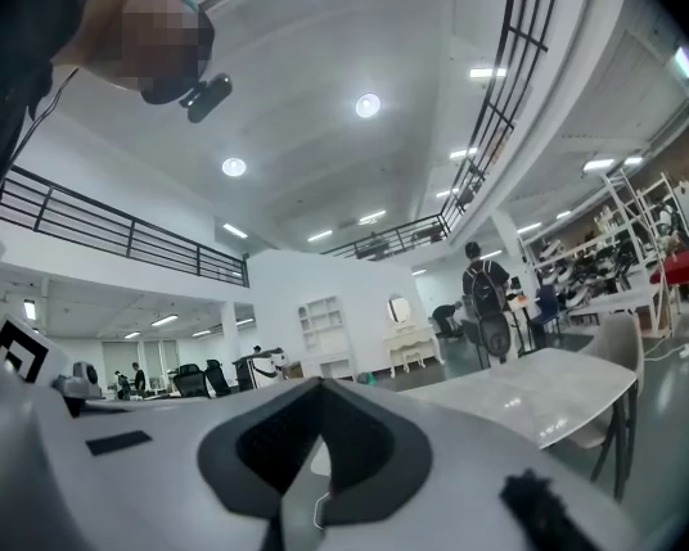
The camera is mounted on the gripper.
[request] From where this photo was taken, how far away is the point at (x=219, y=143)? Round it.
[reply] 12 ft
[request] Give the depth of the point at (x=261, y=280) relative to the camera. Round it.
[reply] 15 ft
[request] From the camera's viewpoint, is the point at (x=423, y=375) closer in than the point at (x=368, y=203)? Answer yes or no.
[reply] yes
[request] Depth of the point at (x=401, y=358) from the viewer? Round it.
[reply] 12 ft
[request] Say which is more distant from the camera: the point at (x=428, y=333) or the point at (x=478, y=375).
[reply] the point at (x=428, y=333)
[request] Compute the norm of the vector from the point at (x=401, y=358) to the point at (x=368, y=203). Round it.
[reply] 20 ft
